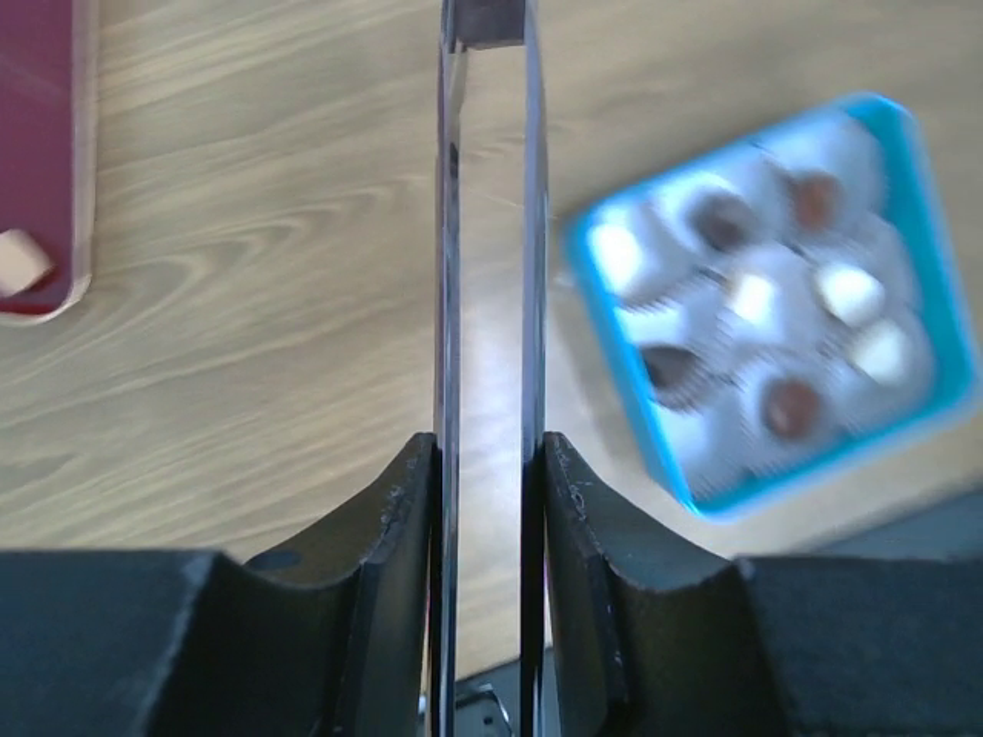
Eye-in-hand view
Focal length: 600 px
> If each half of the frame held a separate inventory, which half's inventory, right or left, would contain the red tray at (49, 37)?
left
> Would tapping the blue box at (913, 208) from the right move it closer to the middle of the image?
yes
> Which side of centre, left or right, is the only one the part of the red tray at (49, 37) is absent from?
right
